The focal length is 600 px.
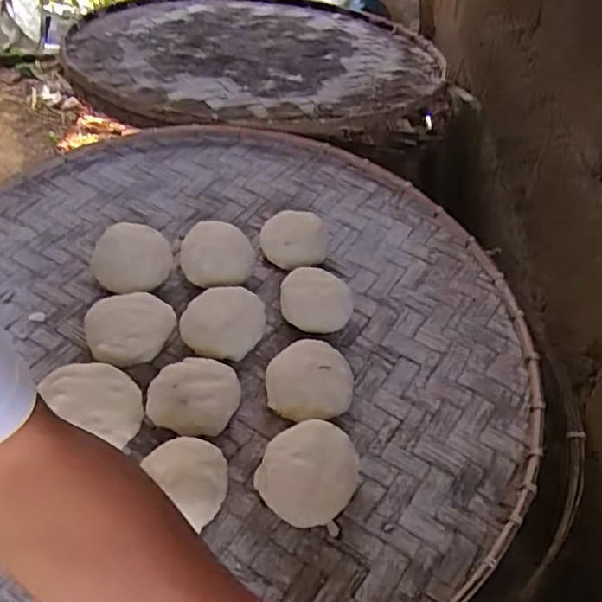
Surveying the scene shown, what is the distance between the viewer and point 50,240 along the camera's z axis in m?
0.741

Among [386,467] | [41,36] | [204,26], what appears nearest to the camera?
[386,467]

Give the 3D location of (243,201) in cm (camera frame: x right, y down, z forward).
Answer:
(-7.7, -13.4, 80.9)

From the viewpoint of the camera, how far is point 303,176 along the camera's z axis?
84.2 cm

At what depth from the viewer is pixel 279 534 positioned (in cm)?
53.9

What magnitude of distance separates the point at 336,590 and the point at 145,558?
9.51 inches

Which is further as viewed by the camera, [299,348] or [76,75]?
[76,75]

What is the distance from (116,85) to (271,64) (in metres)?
0.260

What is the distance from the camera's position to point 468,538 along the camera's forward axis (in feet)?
1.832

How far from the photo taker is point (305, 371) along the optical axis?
61.1cm

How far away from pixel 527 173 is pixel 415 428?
43.9 centimetres

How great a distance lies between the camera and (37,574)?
0.329 metres

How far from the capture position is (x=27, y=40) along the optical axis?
193.2 cm

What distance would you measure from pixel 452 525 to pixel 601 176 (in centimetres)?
39.9

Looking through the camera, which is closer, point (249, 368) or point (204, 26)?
point (249, 368)

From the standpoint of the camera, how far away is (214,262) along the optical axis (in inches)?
27.07

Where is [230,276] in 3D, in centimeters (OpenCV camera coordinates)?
(-8.1, -2.8, 69.1)

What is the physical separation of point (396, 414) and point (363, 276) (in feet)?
0.631

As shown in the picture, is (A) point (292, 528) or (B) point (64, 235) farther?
(B) point (64, 235)

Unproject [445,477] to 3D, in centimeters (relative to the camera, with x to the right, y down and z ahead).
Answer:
(14.3, 17.4, 59.4)

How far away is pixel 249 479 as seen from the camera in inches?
22.34

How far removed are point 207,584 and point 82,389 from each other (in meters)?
0.287

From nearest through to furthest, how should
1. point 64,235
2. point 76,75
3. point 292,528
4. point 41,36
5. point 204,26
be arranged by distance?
point 292,528
point 64,235
point 76,75
point 204,26
point 41,36
